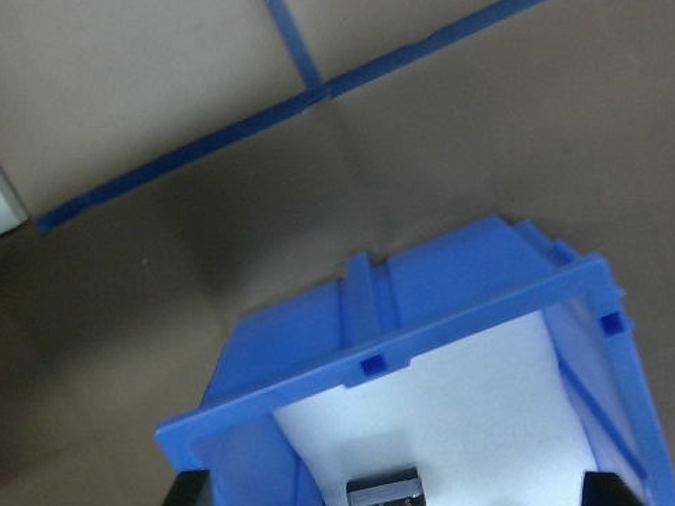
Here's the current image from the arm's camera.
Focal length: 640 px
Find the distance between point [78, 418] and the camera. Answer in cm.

42.1

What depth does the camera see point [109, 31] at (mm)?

352

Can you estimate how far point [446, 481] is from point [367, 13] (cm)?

28.3

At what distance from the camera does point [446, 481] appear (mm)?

400

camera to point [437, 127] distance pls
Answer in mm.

367

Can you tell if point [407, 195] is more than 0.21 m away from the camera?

yes

